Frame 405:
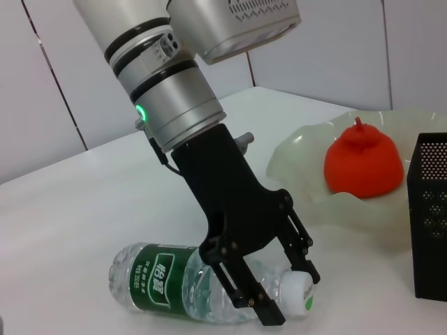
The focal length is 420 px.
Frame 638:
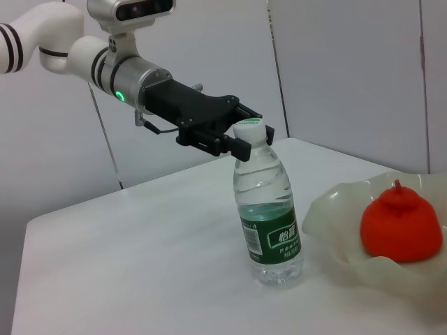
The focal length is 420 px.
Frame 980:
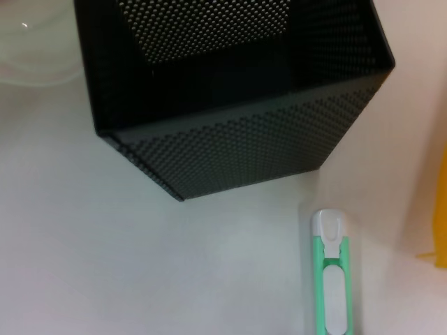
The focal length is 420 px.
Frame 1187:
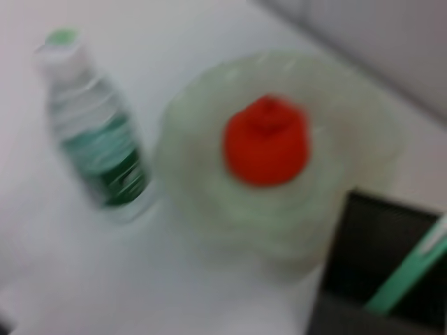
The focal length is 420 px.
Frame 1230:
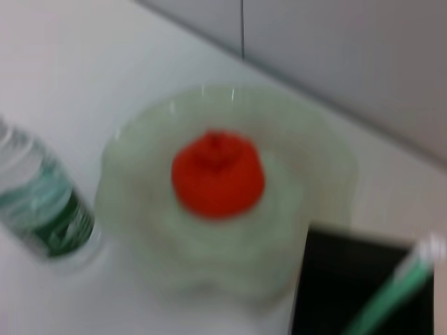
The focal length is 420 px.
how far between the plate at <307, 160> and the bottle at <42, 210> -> roughly 23 centimetres
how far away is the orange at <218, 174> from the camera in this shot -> roughly 36 centimetres
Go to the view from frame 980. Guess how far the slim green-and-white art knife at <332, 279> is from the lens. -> roughly 19 centimetres
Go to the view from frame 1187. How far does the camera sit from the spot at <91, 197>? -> roughly 42 centimetres
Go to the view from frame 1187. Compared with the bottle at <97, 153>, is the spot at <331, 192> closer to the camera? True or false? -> false
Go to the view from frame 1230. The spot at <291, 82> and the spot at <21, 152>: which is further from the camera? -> the spot at <291, 82>
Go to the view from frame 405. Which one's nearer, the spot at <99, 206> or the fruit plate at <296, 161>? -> the fruit plate at <296, 161>
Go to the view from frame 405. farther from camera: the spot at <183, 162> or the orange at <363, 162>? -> the orange at <363, 162>
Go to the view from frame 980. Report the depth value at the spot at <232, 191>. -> roughly 21 centimetres
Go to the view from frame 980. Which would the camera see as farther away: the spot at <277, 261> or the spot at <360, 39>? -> the spot at <277, 261>
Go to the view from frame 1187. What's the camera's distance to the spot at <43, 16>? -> roughly 61 centimetres
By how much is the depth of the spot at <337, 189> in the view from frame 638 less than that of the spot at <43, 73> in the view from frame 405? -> 30 centimetres
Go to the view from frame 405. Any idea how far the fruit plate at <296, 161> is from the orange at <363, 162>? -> roughly 9 centimetres
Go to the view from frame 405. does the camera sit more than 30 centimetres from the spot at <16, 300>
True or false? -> true
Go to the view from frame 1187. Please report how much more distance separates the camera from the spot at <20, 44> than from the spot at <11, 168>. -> roughly 12 centimetres
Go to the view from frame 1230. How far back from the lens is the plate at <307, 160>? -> roughly 40 centimetres
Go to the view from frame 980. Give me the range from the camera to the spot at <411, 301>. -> roughly 19 centimetres
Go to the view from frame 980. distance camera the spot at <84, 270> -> roughly 20 centimetres
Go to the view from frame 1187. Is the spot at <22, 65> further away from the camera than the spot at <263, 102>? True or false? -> true
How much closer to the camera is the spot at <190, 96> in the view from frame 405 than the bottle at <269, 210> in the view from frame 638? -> 17 centimetres
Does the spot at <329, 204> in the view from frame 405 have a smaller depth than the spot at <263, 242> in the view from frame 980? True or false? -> false
